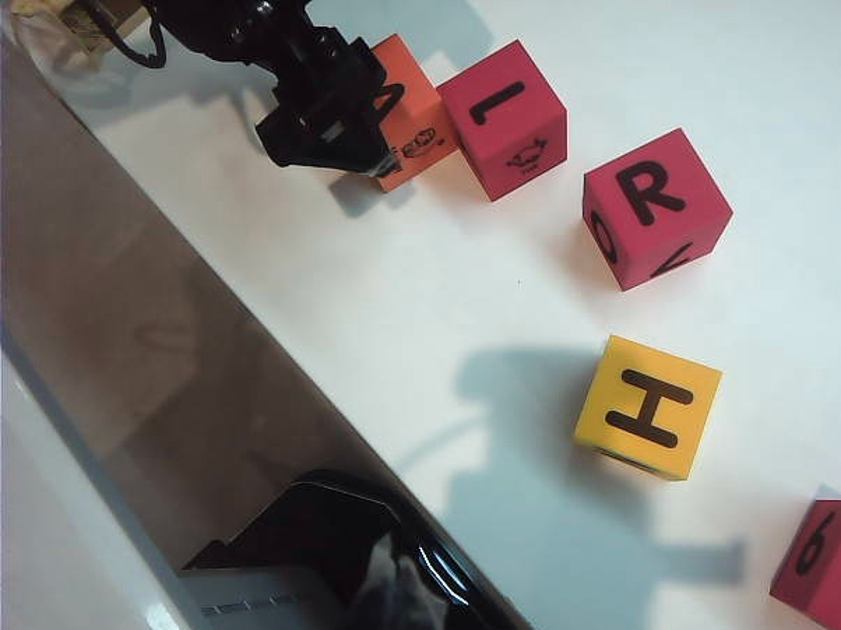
(1) Where's the pink-red block seen at (510,119) relative to the claw, left or right?
Solution: right
(2) Distance the end effector must still advance to draw even with the orange block seen at (417,129)? (Unit: cm) No need to be exact.
Solution: approximately 29 centimeters
(3) Report the depth value at the pink-red block seen at (510,119). (Unit: cm) No need to be exact.
Solution: approximately 32 centimeters
(4) Check whether the end effector's approach axis comes within 3 centimeters of the orange block seen at (417,129).
Solution: yes
